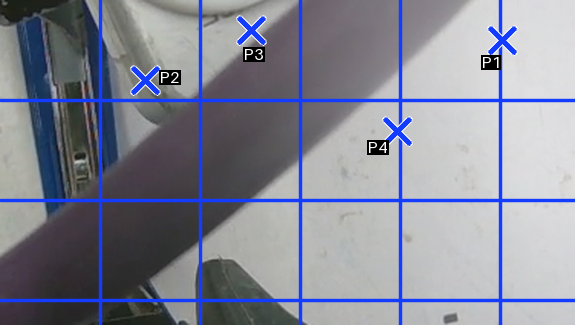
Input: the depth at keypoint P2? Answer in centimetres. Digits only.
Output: 8.9
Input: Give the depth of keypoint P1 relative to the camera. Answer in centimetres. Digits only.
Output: 30.8
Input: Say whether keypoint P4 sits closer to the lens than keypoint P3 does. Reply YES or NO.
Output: NO.
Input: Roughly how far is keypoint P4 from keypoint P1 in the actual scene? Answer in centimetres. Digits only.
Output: 5.8
